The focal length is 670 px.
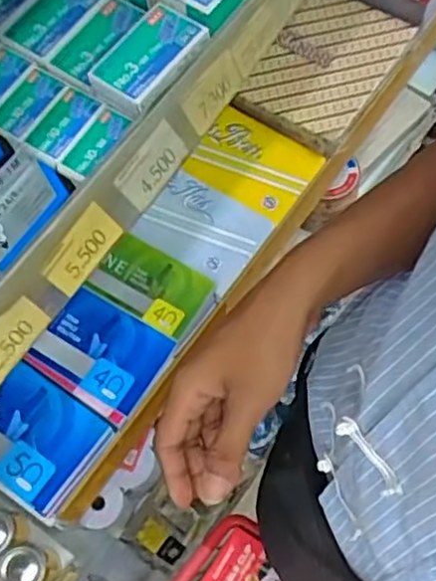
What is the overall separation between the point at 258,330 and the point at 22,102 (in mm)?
207

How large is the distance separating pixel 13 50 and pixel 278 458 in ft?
1.076

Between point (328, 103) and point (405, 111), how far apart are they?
1.291 ft

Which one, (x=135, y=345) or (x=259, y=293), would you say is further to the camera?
(x=135, y=345)

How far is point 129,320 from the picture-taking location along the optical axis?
2.353 feet

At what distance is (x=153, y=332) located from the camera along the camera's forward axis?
27.84 inches

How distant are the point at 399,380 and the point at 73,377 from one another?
445 mm

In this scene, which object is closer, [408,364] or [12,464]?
[408,364]

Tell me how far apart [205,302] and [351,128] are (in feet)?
0.914

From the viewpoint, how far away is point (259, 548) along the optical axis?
0.627m

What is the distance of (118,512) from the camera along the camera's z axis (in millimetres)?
918

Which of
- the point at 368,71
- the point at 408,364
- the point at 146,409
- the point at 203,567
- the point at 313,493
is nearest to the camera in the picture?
the point at 408,364

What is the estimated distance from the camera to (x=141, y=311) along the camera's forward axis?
0.716m

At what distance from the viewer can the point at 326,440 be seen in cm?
45.4

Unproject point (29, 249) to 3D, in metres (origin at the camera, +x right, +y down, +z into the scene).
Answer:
(-0.102, -0.022, 0.382)

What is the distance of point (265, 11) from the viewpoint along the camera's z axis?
43.8 centimetres

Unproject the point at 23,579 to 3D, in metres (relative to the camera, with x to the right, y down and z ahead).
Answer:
(-0.223, 0.337, 0.792)

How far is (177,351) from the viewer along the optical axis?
0.701m

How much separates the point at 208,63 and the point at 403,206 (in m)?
0.150

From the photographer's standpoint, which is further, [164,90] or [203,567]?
[203,567]

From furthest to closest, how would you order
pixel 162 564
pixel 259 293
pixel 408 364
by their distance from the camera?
pixel 162 564
pixel 259 293
pixel 408 364

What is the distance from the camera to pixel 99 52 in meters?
0.440

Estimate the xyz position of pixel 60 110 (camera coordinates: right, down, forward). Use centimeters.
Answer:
(-9.4, -10.9, 42.7)
